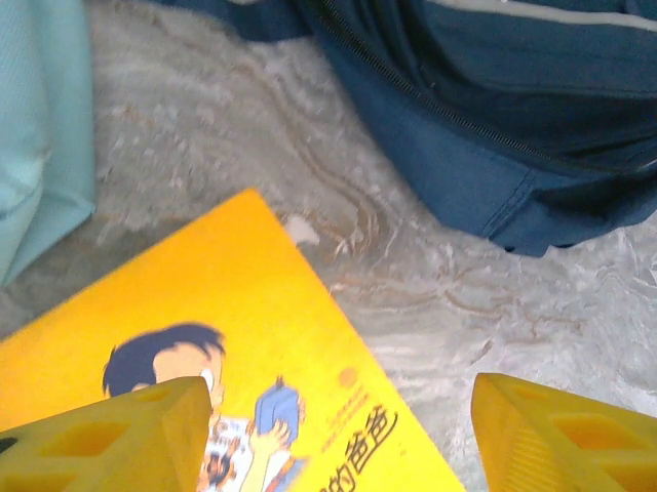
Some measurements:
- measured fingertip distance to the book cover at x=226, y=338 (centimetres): 10
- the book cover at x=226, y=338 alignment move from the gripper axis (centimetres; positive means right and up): (-5, -4)
